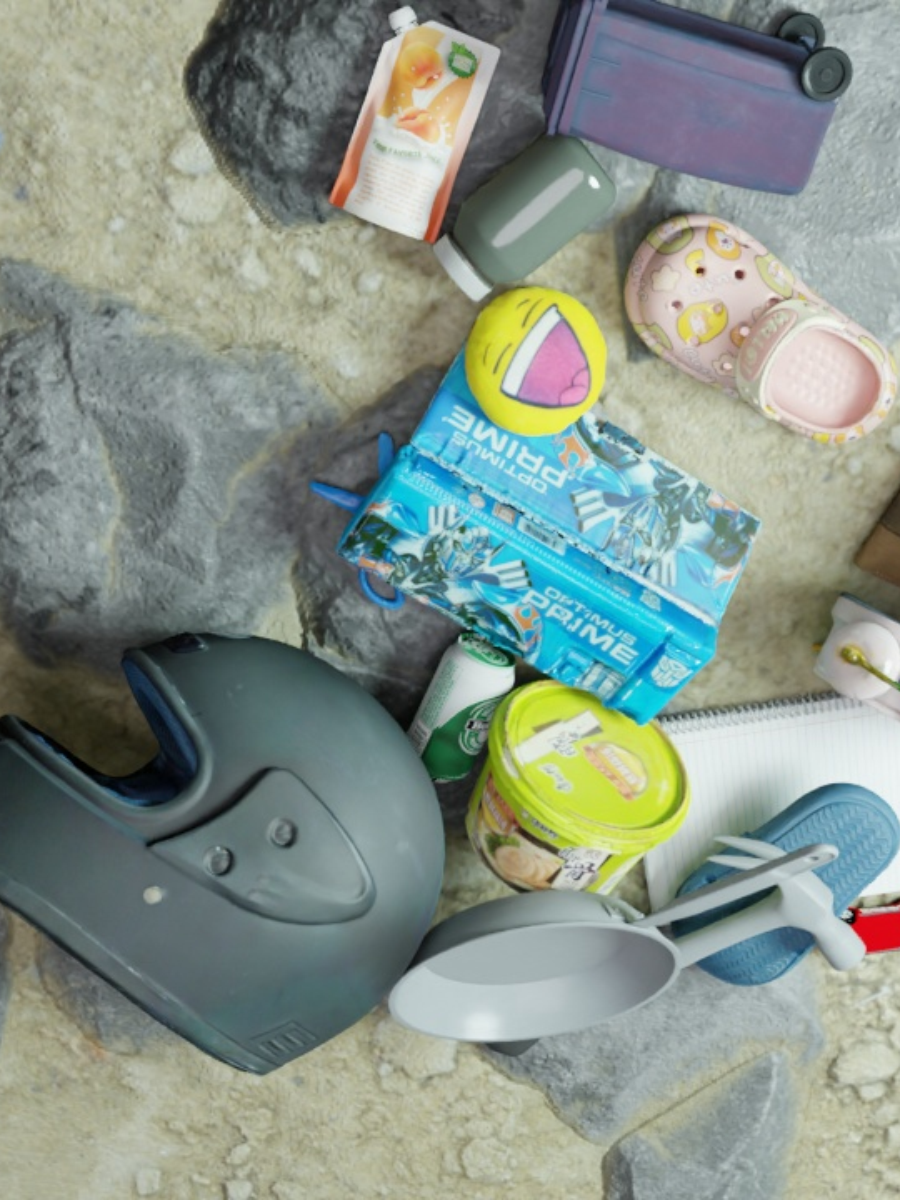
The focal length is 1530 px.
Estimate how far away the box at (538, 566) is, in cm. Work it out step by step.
Endpoints: (310, 483), (707, 663)
Physical size ≈ 28.3 cm
Apparent size = sqrt((707 - 310)^2 + (663 - 483)^2) = 436 px
Depth = focal length * physical size / apparent size = 1530 * 28.3 / 436 = 99.3 cm
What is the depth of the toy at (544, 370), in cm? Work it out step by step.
Endpoints: (532, 285), (532, 436)
Physical size ≈ 9.5 cm
Apparent size = 436 - 285 = 151 px
Depth = focal length * physical size / apparent size = 1530 * 9.5 / 151 = 96.3 cm
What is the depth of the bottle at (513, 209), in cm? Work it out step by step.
Endpoints: (446, 272), (595, 157)
Physical size ≈ 11.4 cm
Apparent size = sqrt((595 - 446)^2 + (272 - 157)^2) = 188 px
Depth = focal length * physical size / apparent size = 1530 * 11.4 / 188 = 92.8 cm
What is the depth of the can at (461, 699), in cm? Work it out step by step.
Endpoints: (495, 647), (431, 779)
Physical size ≈ 10.2 cm
Apparent size = sqrt((495 - 431)^2 + (779 - 647)^2) = 147 px
Depth = focal length * physical size / apparent size = 1530 * 10.2 / 147 = 106.2 cm
